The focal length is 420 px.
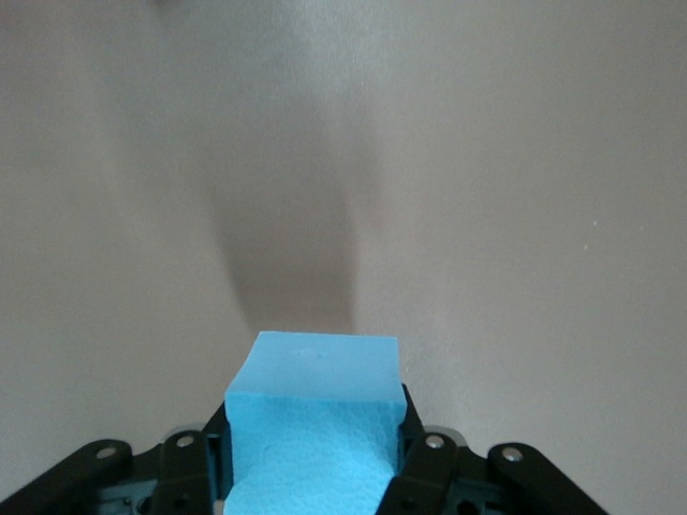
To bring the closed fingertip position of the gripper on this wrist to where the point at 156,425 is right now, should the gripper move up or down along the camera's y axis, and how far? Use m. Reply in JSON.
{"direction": "down", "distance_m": 0.042}

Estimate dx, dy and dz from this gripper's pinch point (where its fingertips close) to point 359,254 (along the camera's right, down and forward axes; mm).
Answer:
(17, -67, 82)

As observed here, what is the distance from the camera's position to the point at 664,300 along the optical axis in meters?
0.254

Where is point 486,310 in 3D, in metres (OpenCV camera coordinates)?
(0.085, 0.030, 0.254)

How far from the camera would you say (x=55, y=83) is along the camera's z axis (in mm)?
227

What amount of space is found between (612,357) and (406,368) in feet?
0.428

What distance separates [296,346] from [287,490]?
0.048 metres

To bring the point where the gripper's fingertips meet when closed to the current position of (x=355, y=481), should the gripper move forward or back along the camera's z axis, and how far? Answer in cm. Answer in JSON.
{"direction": "back", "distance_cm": 3.1}

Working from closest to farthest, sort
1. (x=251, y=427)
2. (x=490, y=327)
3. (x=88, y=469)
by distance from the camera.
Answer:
(x=88, y=469) → (x=251, y=427) → (x=490, y=327)

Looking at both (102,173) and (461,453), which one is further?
(102,173)

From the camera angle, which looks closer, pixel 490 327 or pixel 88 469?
pixel 88 469

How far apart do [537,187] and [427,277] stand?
0.082 metres

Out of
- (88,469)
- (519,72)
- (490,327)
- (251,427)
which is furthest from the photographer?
(490,327)

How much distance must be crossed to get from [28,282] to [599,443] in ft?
1.224

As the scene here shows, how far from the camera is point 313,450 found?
5.20 inches

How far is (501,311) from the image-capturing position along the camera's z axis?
254mm

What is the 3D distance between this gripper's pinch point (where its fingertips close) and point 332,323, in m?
0.093

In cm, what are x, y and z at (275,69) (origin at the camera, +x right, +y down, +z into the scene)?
(-3.9, -10.6, 22.8)

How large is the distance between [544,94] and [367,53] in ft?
0.334

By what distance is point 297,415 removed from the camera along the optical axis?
0.429 feet

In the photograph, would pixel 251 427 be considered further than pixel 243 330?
No

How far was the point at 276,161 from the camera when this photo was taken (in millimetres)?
236

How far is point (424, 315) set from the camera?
0.254 meters

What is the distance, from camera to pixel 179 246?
0.801 ft

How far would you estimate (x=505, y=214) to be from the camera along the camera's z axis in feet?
0.799

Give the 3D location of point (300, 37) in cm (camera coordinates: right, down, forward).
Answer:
(-2.6, -12.2, 22.5)
